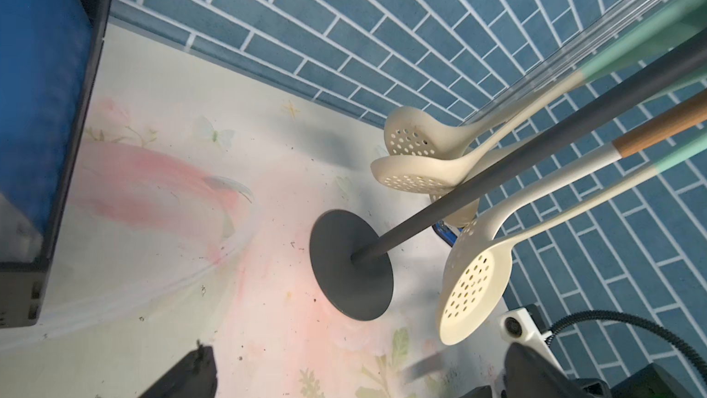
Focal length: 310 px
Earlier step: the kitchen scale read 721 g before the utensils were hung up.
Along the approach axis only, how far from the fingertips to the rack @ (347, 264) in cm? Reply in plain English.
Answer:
About 24.2 cm.
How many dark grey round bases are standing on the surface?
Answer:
Just one
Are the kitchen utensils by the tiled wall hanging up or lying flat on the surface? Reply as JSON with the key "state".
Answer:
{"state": "hanging up"}
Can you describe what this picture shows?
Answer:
Cream-coloured kitchen utensils, some of them slotted, hang around a dark grey stand on a pale floral surface, with a blue tiled wall behind.
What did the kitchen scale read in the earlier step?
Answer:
The kitchen scale read 721 g.
